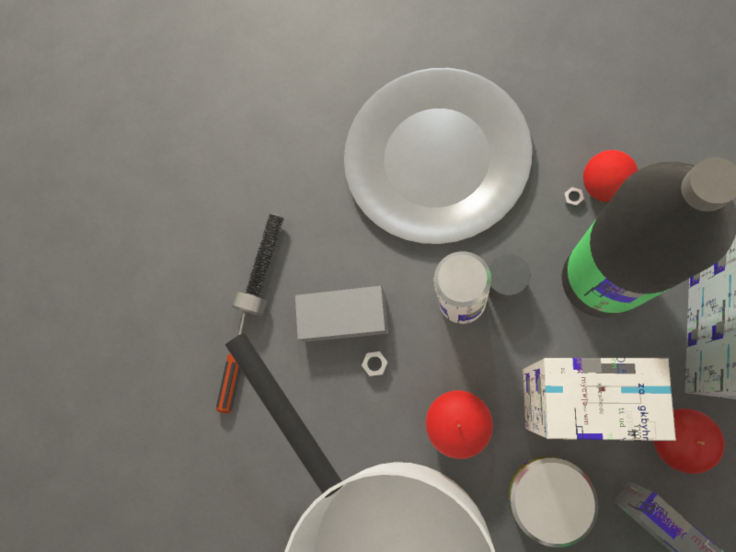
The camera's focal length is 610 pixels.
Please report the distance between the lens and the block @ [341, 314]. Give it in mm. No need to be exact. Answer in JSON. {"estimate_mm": 677}
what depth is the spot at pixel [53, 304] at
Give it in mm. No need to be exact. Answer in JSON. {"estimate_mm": 769}
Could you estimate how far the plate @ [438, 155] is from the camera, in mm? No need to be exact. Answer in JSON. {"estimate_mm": 727}
